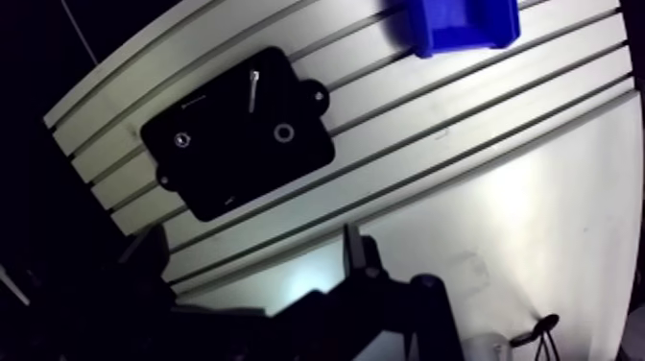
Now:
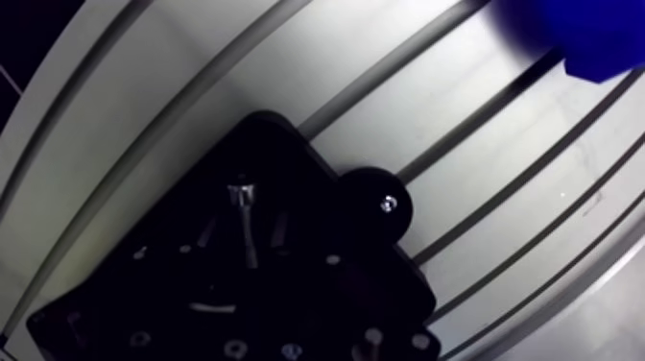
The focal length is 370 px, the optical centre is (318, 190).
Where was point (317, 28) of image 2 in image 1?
[304, 18]
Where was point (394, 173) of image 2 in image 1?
[324, 85]
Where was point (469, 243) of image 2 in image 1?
[359, 132]
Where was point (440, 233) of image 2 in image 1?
[343, 121]
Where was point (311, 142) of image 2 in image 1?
[292, 64]
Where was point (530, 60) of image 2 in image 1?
[400, 48]
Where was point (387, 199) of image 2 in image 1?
[318, 93]
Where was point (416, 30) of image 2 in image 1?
[345, 26]
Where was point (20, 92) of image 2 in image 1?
[163, 11]
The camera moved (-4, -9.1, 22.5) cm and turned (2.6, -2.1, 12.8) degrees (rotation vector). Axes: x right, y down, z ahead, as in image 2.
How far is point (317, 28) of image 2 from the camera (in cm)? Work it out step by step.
Same point in image 1: (304, 18)
Lens distortion: too large to triangulate
Depth ~ 15.1 cm
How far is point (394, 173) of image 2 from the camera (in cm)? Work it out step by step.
Same point in image 1: (324, 85)
Lens distortion: small
Corrected for the turn = (324, 85) rotated by (-2.6, 2.1, -12.8) degrees = (316, 103)
Parallax in x = 316 - 394 = -78 px
Pixels from centre = 316 - 318 = -2 px
Depth = (focal length * move right - pixels from centre * move ahead) / parallax = (370 * (-4) - (-2) * 22.5) / (-78) = (-1480 - (-45)) / (-78) = -1435 / (-78) = 18.4 cm
